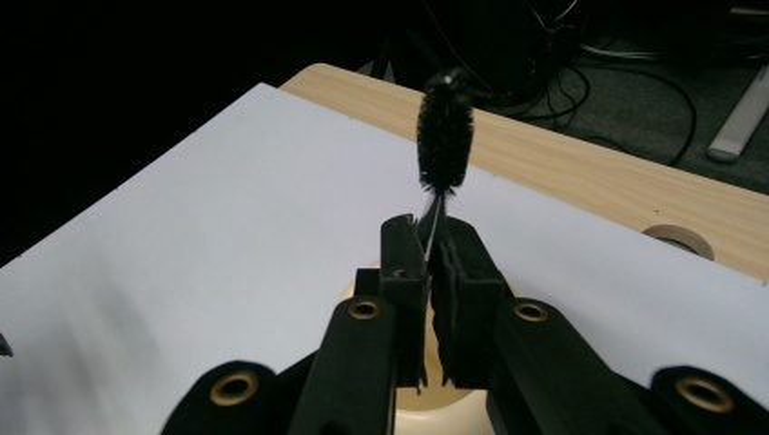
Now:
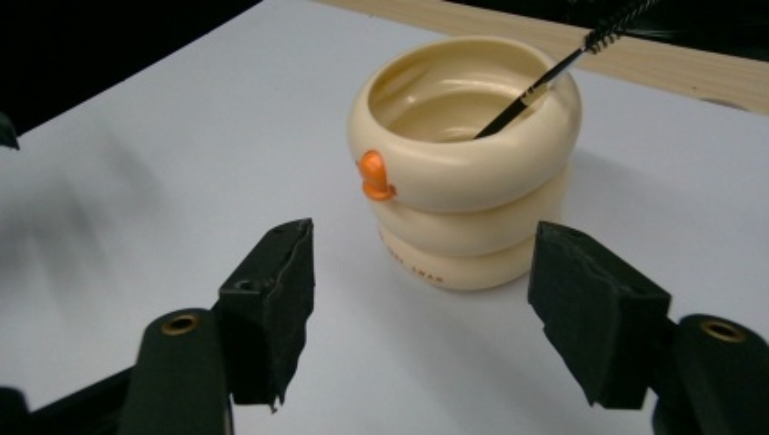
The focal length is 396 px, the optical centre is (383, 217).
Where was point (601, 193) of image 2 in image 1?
hidden
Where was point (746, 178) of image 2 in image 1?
[701, 337]
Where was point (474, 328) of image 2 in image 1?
out of view
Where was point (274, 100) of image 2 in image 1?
[262, 221]
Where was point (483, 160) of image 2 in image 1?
[446, 416]
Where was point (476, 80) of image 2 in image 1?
hidden
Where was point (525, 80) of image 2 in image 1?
hidden
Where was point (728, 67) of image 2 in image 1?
[687, 187]
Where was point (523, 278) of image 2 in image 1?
out of view
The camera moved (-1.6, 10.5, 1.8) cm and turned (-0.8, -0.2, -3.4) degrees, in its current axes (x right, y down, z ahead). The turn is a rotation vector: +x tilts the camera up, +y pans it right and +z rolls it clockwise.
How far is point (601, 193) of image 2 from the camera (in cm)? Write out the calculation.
Same point in image 1: hidden, so can't triangulate
Depth by eye ≈ 23.9 cm
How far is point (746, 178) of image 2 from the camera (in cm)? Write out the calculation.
Same point in image 1: (701, 337)
Lens distortion: small
With the camera's turn undone = (701, 337) rotated by (0.8, 0.2, 3.4) degrees = (694, 350)
Shift in y = 350 - 178 = 172 px
Pixels from centre = 350 - 217 = 133 px
Depth = (focal length × move down - pixels from centre × move ahead) / shift = (396 × 10.5 - 133 × 1.8) / 172 = (4158 - 239.4) / 172 = 3918.6 / 172 = 22.8 cm
